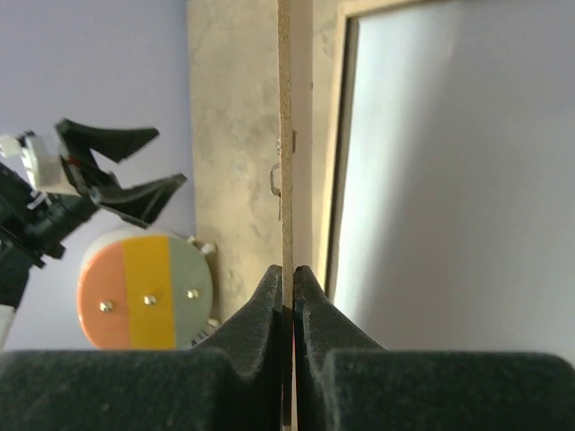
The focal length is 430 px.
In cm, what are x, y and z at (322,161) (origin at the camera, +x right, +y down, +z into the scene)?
(4.2, -6.5, 52.2)

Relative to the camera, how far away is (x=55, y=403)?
0.03 metres

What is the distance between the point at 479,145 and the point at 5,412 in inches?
14.19

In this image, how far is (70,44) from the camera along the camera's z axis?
82.0 centimetres

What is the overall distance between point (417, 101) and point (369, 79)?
0.07 meters

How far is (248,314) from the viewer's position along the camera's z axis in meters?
0.10

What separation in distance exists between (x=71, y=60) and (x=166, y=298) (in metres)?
0.48

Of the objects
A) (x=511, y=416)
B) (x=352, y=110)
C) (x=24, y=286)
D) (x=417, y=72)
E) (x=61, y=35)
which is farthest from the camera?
(x=61, y=35)

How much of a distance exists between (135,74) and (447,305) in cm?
77.1

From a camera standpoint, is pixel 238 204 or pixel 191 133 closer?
pixel 238 204

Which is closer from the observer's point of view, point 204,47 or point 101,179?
point 101,179

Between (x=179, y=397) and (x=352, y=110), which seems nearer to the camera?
(x=179, y=397)

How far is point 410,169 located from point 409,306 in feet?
0.44

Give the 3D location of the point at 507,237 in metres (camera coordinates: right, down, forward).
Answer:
(0.169, 0.017, 0.324)

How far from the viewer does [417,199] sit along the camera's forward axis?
1.307ft

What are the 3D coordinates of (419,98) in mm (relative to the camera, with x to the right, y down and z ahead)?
(120, -106, 389)

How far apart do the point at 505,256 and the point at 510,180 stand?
5.8 cm

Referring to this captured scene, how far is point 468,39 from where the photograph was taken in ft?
1.12

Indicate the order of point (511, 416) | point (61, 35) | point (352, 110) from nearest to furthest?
point (511, 416) < point (352, 110) < point (61, 35)

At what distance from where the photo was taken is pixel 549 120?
292mm

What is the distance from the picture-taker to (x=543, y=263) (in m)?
0.30

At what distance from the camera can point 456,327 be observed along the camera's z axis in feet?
1.22

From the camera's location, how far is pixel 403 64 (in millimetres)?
401
